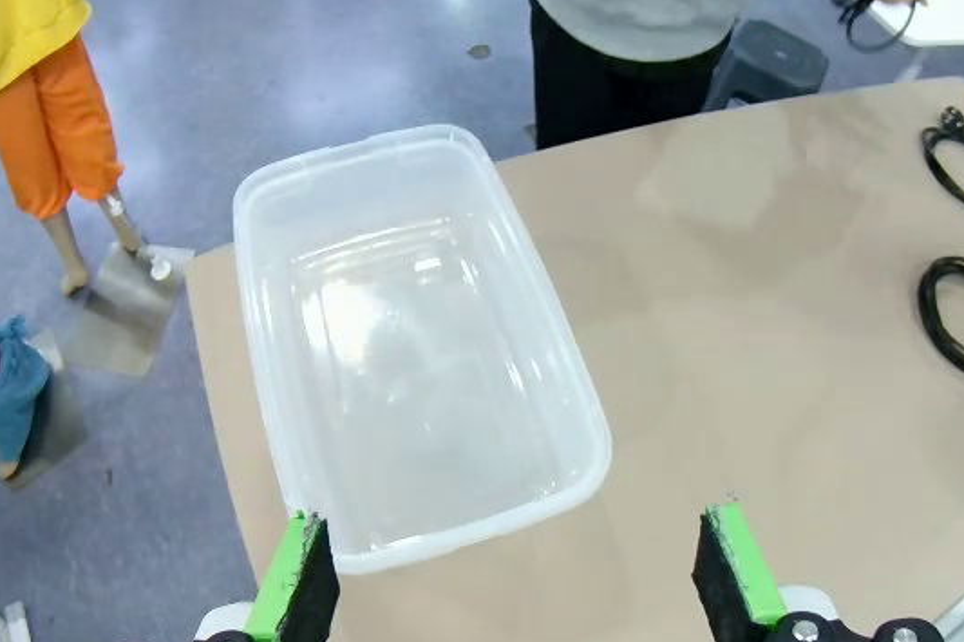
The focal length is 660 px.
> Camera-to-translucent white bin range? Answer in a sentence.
The translucent white bin sits about 52.7 cm away.
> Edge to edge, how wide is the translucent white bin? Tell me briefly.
About 21.3 cm.
